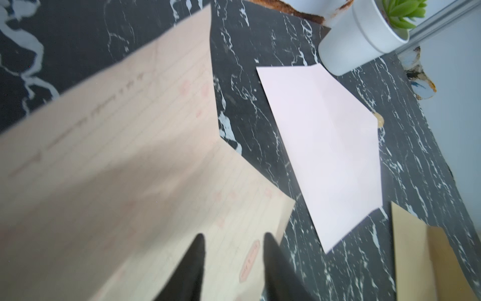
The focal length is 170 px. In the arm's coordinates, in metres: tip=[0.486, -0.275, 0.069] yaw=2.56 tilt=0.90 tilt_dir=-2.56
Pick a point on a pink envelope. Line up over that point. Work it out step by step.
Pink envelope: at (325, 145)
Spot straight below the gripper: (207, 231)
Gap right in the image ≈ 0.159 m
Gap up in the image ≈ 0.091 m
Image right, in the arm's axes = (cos(yaw), sin(yaw)) = (cos(2.56), sin(2.56)) = (-0.836, 0.549)
Image up, in the arm's axes = (-sin(yaw), cos(yaw)) = (-0.549, -0.836)
Move = gap right × image right + gap up × image up = 0.159 × (-0.836, 0.549) + 0.091 × (-0.549, -0.836) = (-0.183, 0.011) m
Goal = tip + move = (0.486, -0.275) + (-0.183, 0.011) = (0.303, -0.264) m
Length of the move = √((-0.183)² + 0.011²) = 0.183 m
Already lined up (within 0.02 m)? 0.183 ≥ 0.02, so no
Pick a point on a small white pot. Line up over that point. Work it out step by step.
Small white pot: at (358, 44)
Spot straight below the gripper: (207, 231)
Gap right in the image ≈ 0.187 m
Gap up in the image ≈ 0.218 m
Image right, in the arm's axes = (cos(yaw), sin(yaw)) = (cos(2.56), sin(2.56)) = (-0.836, 0.549)
Image up, in the arm's axes = (-sin(yaw), cos(yaw)) = (-0.549, -0.836)
Move = gap right × image right + gap up × image up = 0.187 × (-0.836, 0.549) + 0.218 × (-0.549, -0.836) = (-0.276, -0.080) m
Goal = tip + move = (0.486, -0.275) + (-0.276, -0.080) = (0.210, -0.355) m
Length of the move = √((-0.276)² + (-0.080)²) = 0.287 m
Already lined up (within 0.02 m)? 0.287 ≥ 0.02, so no
